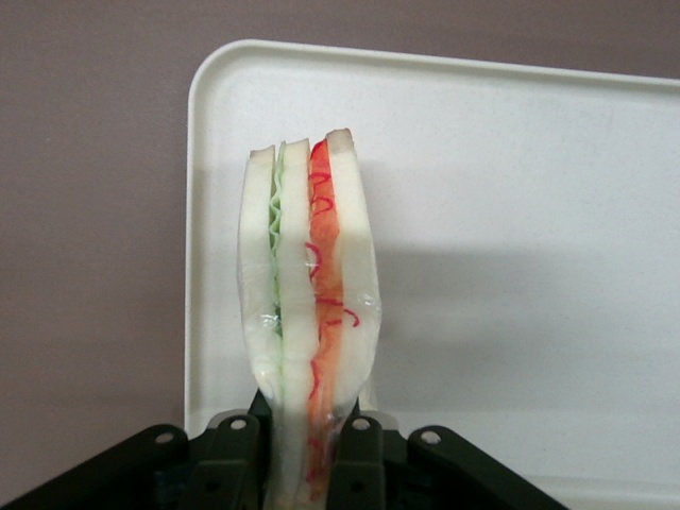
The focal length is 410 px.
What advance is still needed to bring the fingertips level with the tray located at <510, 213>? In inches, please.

around 3.5 inches

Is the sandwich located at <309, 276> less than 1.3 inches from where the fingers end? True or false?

false

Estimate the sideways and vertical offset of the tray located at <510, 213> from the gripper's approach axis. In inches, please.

right: 4.4 inches, up: 2.6 inches

